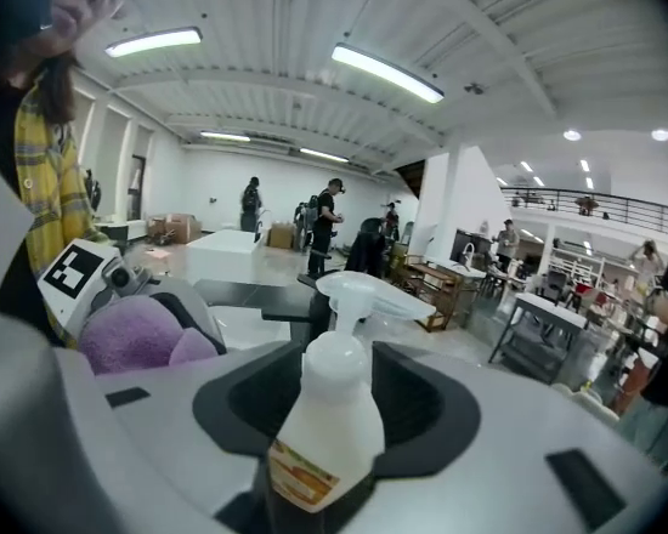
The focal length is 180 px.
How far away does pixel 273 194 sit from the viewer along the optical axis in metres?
4.87

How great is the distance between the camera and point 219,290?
641 millimetres

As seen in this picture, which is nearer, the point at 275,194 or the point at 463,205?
the point at 463,205

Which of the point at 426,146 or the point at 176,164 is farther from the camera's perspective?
the point at 176,164

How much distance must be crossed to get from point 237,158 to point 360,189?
371.0cm

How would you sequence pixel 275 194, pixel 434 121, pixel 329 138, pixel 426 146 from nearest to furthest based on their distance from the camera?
1. pixel 434 121
2. pixel 426 146
3. pixel 329 138
4. pixel 275 194

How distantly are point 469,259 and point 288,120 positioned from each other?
161.07 inches

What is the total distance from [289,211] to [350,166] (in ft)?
7.22

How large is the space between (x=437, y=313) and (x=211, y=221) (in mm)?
5910

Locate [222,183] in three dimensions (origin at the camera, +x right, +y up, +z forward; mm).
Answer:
(-3221, 2361, 4502)

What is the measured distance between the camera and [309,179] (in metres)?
4.85

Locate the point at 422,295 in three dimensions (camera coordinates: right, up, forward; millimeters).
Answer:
(1325, -443, 2616)

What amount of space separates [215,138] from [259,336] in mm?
5952

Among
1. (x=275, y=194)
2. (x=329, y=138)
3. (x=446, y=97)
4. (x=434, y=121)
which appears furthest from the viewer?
(x=275, y=194)

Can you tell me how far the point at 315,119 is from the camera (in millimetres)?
2900

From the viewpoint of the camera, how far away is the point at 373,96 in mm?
1941

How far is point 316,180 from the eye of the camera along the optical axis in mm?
4886

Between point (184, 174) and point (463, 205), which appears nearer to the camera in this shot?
point (463, 205)

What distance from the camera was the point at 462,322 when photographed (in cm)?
222.0

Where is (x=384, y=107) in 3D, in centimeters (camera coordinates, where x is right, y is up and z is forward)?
(77.2, 240.6, 215.1)

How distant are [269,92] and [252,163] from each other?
2.76 meters

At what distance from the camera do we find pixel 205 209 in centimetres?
460.8

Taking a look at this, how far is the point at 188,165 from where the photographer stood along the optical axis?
13.451 ft
